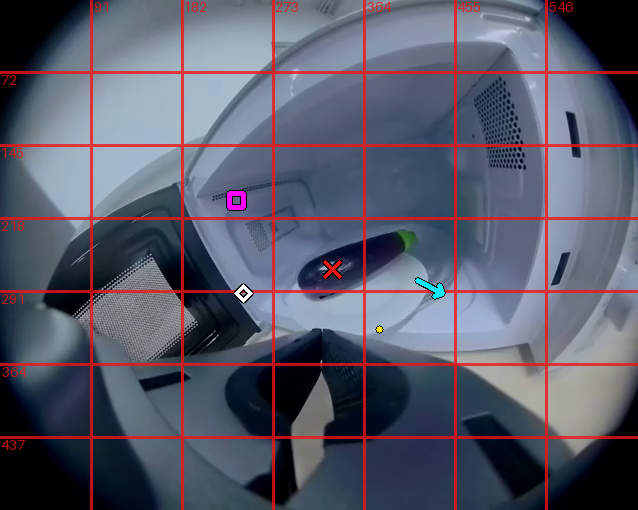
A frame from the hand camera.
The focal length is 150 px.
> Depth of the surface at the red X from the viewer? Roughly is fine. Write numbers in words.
one hundred sixty-seven millimetres
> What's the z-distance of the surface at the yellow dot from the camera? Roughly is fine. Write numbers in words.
one hundred twenty-three millimetres
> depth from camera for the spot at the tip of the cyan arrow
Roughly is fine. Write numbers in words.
one hundred twenty-five millimetres
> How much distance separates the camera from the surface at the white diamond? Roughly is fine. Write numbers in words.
one hundred ninety-seven millimetres
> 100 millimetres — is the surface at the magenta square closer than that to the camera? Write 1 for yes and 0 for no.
0
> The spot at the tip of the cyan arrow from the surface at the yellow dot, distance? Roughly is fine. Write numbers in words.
seventy-four millimetres
